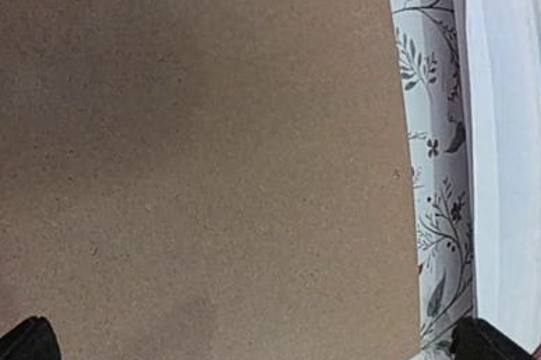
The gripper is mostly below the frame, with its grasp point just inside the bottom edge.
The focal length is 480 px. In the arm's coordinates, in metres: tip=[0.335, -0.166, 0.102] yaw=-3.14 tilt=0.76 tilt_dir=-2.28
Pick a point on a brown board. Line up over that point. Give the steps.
Brown board: pixel (106, 110)
Going straight down, the gripper lands at: (125, 266)
Error right in the image ~ -0.008 m
Error up in the image ~ 0.061 m
Image right, in the arm's axes = (cos(yaw), sin(yaw)) = (cos(-3.14), sin(-3.14)) = (-1.000, -0.002)
Image up, in the arm's axes = (-sin(yaw), cos(yaw)) = (0.002, -1.000)
Move = error right * image right + error up * image up = -0.008 * (-1.000, -0.002) + 0.061 * (0.002, -1.000) = (0.008, -0.061) m
New position = tip + move = (0.335, -0.166) + (0.008, -0.061) = (0.343, -0.227) m
Distance to move = sqrt(0.008**2 + (-0.061)**2) = 0.062 m
Lined up already (within 0.02 m)? 0.062 >= 0.02, so no
